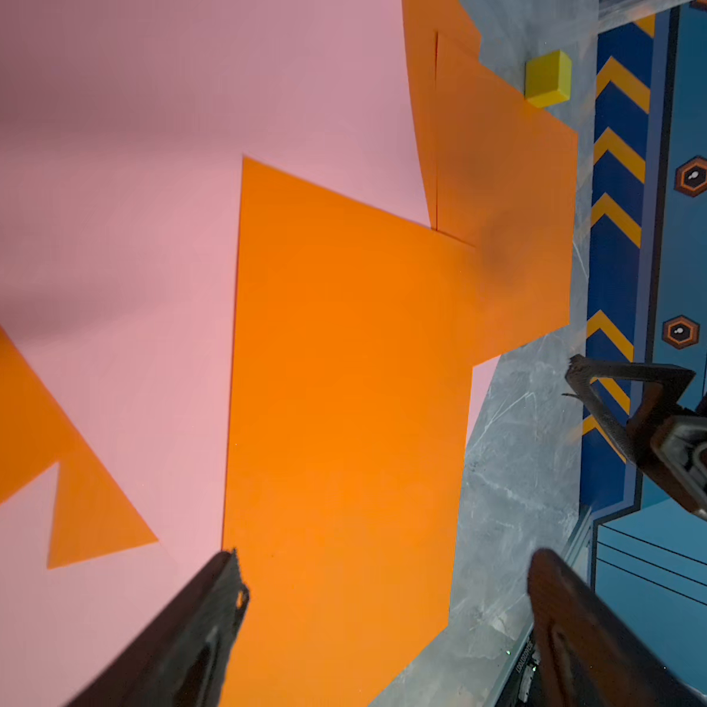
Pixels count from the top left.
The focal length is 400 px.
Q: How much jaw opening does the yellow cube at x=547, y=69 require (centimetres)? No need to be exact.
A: 4 cm.
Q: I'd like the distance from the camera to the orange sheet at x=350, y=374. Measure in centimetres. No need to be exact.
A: 22 cm.
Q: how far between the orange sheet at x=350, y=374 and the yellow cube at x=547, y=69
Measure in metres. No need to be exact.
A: 0.30 m.
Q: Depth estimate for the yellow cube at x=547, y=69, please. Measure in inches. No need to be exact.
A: 13 in.
